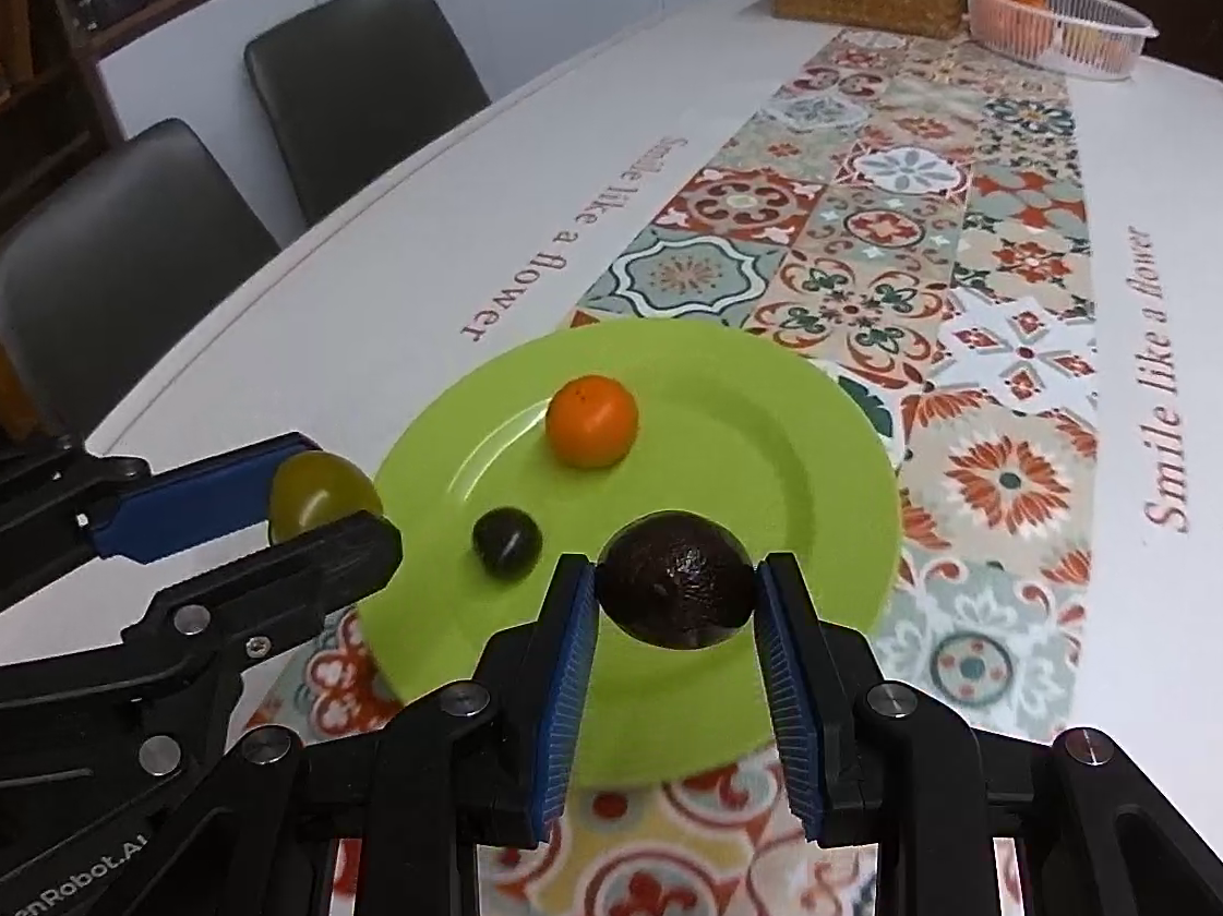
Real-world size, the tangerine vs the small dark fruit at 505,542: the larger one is the tangerine.
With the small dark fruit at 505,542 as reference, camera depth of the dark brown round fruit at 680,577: closer.
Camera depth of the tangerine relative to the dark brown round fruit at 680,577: farther.
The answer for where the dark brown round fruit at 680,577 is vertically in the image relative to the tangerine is down.
